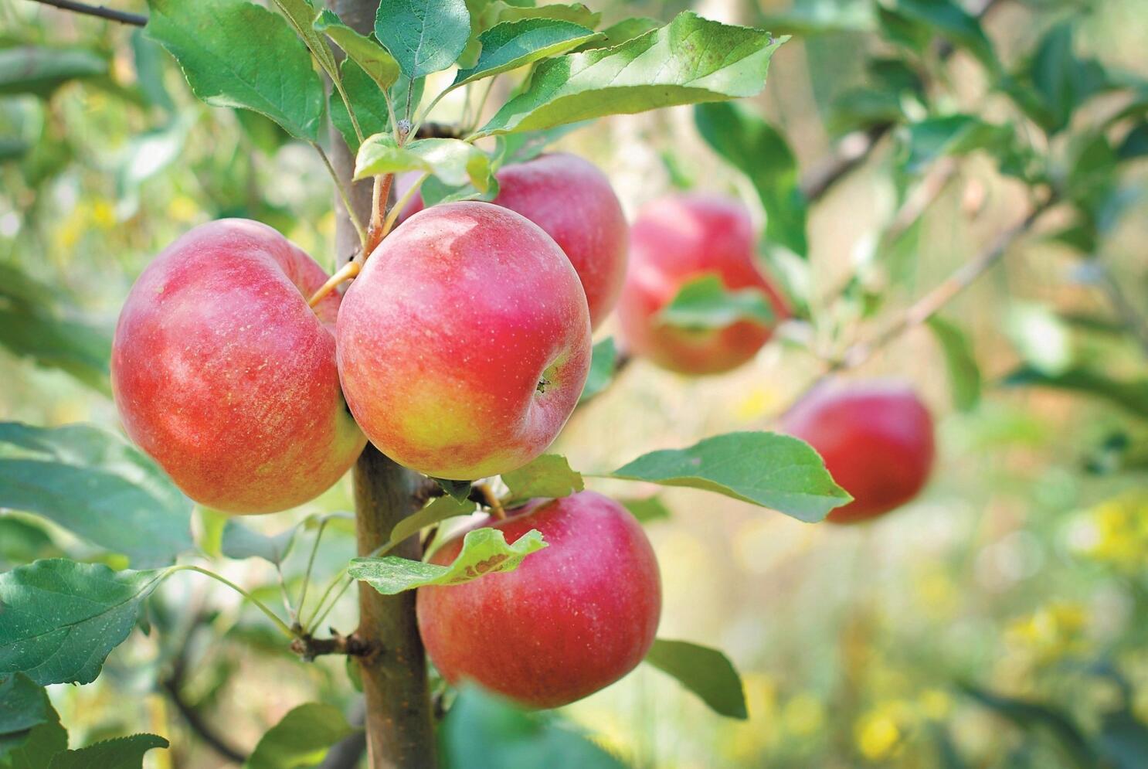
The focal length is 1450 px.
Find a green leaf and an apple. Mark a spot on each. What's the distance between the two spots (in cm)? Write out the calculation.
Green leaf: at (642, 76), depth ≈ 36.3 cm
Apple: at (236, 371), depth ≈ 37.8 cm
Gap across the image ≈ 12.9 cm
Depth gap = 37.8 - 36.3 = 1.5 cm
Total distance = √(gap across the image² + depth gap²) = √(12.9² + 1.5²) = 13.0 cm
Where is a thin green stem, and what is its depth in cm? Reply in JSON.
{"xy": [240, 593], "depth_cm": 42.3}
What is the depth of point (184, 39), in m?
0.391
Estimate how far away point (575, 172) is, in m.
0.452
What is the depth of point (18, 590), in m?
0.394
